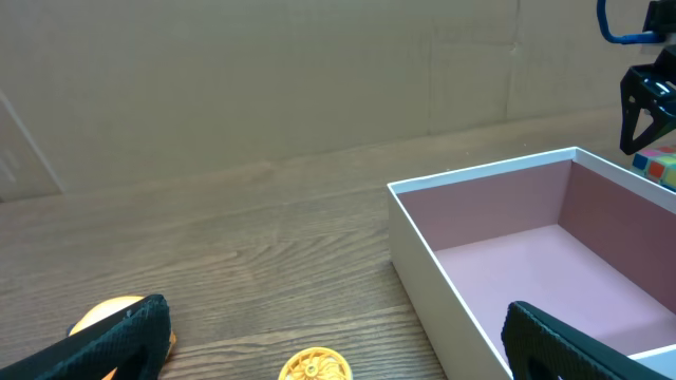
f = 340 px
If the gripper were to line up with the multicoloured cube, would it shift left or right? -> right
If the gripper were to line up with the yellow disc at column 318, row 363, would it shift left or right? -> left
how far is the yellow disc at column 318, row 363 in front of gripper along the direction its pointing -> 3.6 inches
Tell me whether the jaws would still fall short of the multicoloured cube once pushed 5 inches along their axis. -> yes
